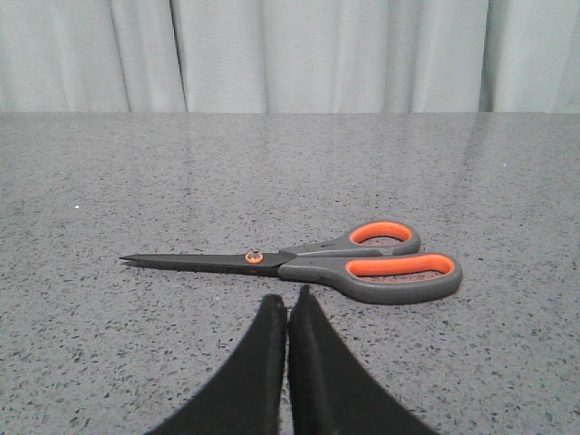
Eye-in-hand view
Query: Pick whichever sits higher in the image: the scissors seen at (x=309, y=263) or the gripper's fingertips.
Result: the scissors seen at (x=309, y=263)
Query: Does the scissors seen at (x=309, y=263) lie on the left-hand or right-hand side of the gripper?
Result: right
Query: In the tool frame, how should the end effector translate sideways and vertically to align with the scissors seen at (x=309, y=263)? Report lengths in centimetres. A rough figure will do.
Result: 1 centimeter right, then 5 centimeters down
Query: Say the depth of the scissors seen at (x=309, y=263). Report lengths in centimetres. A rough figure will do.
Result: about 26 centimeters
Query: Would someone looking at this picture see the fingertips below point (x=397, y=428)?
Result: no
